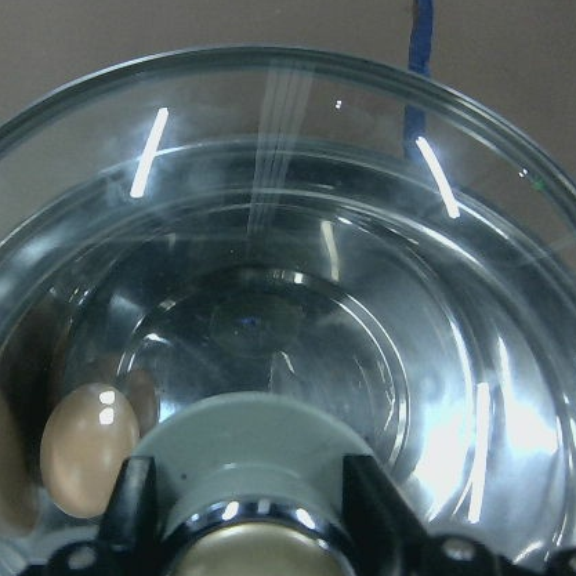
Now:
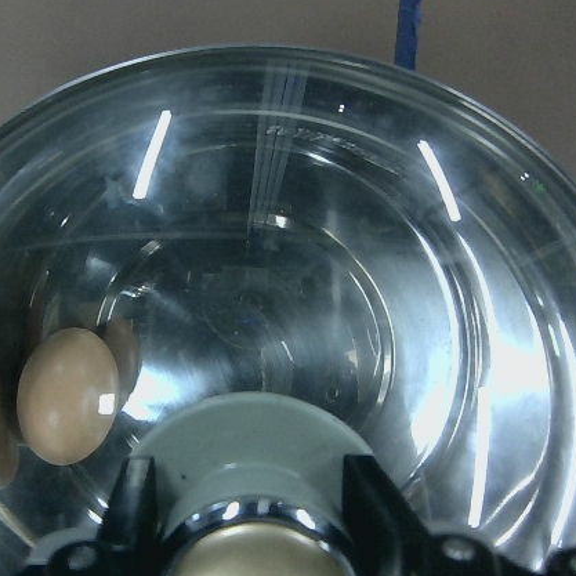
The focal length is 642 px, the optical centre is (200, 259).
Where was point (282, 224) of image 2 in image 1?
[292, 278]
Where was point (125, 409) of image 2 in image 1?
hidden
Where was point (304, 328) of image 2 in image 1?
[319, 375]
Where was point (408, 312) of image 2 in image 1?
[422, 363]
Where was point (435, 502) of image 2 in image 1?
hidden
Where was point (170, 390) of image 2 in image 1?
hidden
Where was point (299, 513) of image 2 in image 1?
moved
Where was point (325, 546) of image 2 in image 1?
moved
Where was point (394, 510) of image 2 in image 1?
on the gripper
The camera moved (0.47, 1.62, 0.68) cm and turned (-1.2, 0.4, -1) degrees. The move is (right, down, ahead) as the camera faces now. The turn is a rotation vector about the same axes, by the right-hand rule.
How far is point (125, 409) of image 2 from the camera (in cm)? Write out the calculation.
Same point in image 1: hidden, so can't triangulate
Estimated depth ≈ 29.0 cm
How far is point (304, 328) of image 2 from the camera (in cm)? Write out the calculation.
Same point in image 1: (319, 375)
Lens distortion: small
With the camera's turn undone = (319, 375) rotated by (1.2, -0.4, 1) degrees = (312, 363)
Parallax in y = 363 - 328 = 35 px
Pixels from centre = 363 - 259 = 104 px
Depth = (focal length · move down - pixels from centre · move ahead) / parallax = (642 · 1.62 - 104 · 0.68) / 35 = (1040.04 - 70.72) / 35 = 969.32 / 35 = 27.7 cm
